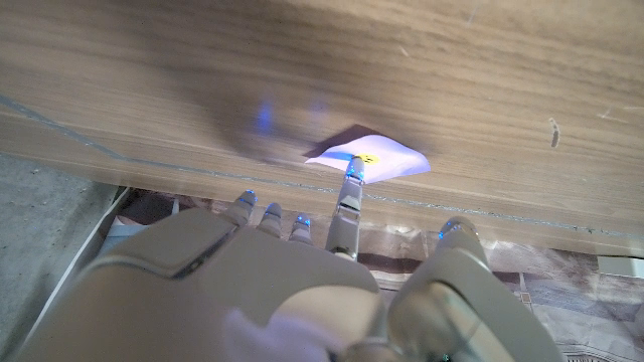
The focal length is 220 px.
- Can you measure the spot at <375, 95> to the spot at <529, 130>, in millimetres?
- 91 millimetres
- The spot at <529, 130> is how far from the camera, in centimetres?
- 12.5 centimetres
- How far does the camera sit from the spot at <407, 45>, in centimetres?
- 8.5 centimetres
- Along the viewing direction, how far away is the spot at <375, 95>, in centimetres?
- 11.3 centimetres
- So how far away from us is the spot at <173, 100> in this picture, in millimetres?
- 141 millimetres
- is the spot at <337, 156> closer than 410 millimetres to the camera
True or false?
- true
